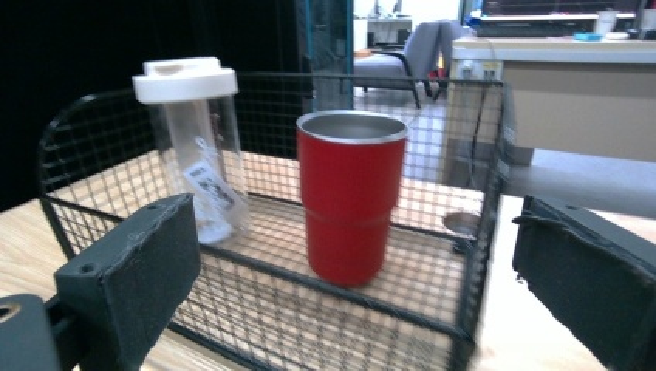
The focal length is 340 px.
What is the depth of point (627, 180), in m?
1.75
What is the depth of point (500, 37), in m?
1.47
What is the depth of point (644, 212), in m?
1.48
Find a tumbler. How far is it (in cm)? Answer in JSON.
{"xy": [350, 197], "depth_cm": 23.5}
